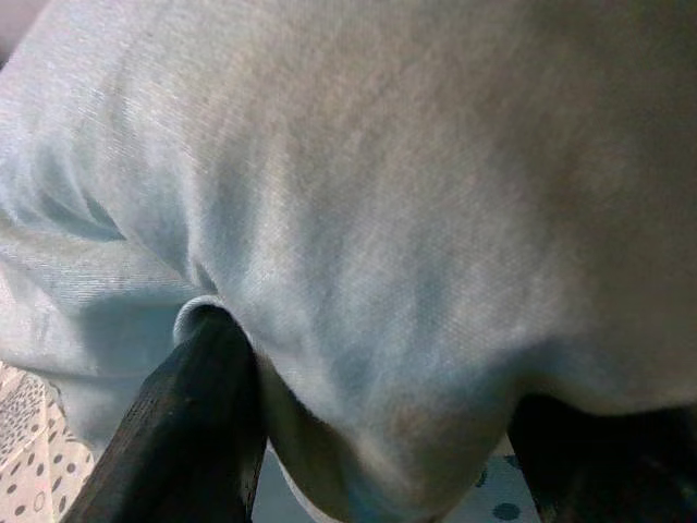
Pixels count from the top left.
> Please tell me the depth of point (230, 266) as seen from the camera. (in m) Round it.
0.06 m.
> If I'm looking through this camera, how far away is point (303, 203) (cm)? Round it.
5 cm.
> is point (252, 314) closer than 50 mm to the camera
No.
